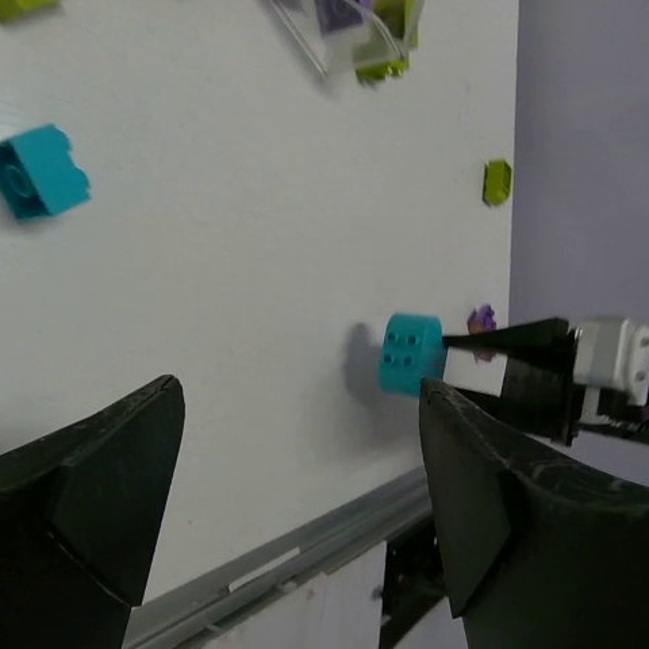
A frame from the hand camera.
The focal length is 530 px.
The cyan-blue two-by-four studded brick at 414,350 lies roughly 25.3 cm from the fingertips.
